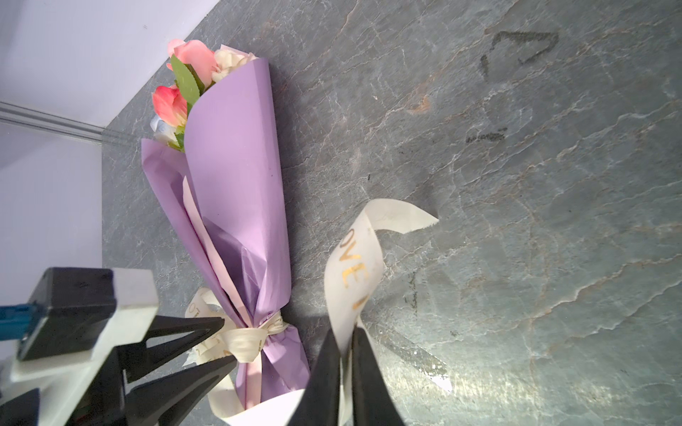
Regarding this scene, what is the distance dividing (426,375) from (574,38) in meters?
0.261

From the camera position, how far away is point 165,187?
0.996 ft

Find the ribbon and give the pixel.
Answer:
[354, 272]

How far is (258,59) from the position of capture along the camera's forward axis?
0.765 feet

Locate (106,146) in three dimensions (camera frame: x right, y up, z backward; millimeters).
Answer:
(-620, 142, -621)

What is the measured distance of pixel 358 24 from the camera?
25.4cm

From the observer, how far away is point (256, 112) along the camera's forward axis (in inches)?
8.93

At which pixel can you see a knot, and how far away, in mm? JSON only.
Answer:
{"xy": [251, 338], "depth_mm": 208}

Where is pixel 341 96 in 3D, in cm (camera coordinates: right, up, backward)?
(-0.4, 11.1, -26.0)

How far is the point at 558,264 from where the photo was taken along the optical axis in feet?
0.534

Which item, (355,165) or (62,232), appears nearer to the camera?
(355,165)

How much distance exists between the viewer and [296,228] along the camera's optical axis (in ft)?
0.916

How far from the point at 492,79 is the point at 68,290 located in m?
0.291

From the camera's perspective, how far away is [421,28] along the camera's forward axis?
221 millimetres

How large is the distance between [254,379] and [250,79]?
26.2 cm

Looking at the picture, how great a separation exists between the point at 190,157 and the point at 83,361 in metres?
0.168

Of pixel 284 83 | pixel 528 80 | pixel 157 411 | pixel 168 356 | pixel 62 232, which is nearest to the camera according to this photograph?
pixel 157 411

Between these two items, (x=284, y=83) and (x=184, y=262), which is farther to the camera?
(x=184, y=262)

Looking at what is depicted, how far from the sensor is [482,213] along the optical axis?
0.614 ft
